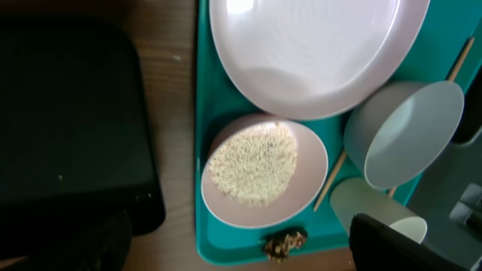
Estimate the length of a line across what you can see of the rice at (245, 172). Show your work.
Physical size ≈ 9.2 cm
Edges: (217, 186), (296, 147)
Apparent size = √((296 − 217)² + (186 − 147)²) = 88 px
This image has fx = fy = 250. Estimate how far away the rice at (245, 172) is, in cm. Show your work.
Depth = focal length × physical size ÷ apparent size = 250 × 9.2 ÷ 88 = 26.1 cm
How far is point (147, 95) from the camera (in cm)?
21.1
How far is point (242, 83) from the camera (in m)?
0.209
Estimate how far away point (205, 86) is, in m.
0.210
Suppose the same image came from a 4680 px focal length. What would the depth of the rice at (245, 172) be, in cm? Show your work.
Depth = focal length × physical size ÷ apparent size = 4680 × 9.2 ÷ 88 = 489.3 cm
